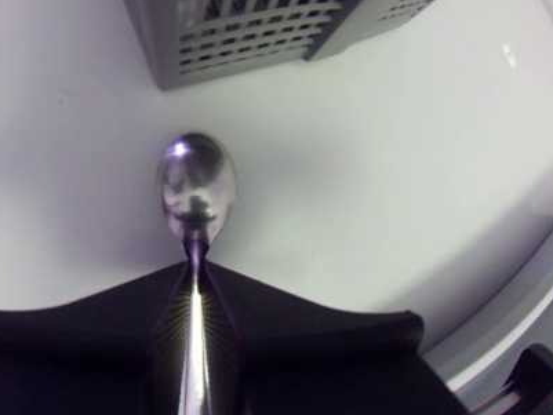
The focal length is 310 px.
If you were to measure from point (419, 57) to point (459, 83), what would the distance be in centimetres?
3.5

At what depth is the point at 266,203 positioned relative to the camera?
0.124 m

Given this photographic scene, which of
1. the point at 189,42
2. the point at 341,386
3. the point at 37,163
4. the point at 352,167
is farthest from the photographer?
the point at 352,167

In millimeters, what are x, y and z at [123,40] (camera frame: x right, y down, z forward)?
(-61, -71, 107)

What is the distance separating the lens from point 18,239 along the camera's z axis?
95mm

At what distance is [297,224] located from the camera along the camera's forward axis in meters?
0.128

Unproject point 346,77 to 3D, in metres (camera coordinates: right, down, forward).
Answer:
(0.035, -0.058, 0.135)

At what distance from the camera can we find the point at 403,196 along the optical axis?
0.144 meters

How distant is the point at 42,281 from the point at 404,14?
0.199 m

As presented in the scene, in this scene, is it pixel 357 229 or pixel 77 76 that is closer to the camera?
pixel 77 76

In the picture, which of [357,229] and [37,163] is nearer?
[37,163]

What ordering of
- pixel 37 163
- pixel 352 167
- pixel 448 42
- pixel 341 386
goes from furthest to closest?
pixel 448 42, pixel 352 167, pixel 37 163, pixel 341 386

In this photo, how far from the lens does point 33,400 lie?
0.027m

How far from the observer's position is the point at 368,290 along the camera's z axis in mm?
138

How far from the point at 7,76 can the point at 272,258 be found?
5.58 inches

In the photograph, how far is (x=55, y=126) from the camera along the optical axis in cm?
9.9

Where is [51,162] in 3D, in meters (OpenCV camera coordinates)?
(-0.087, -0.017, 0.099)

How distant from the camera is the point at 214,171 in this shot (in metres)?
0.104

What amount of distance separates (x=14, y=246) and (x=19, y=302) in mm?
25

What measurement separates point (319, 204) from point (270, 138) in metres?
0.034

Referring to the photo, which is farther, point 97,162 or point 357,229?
point 357,229

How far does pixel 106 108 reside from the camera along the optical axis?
0.105m
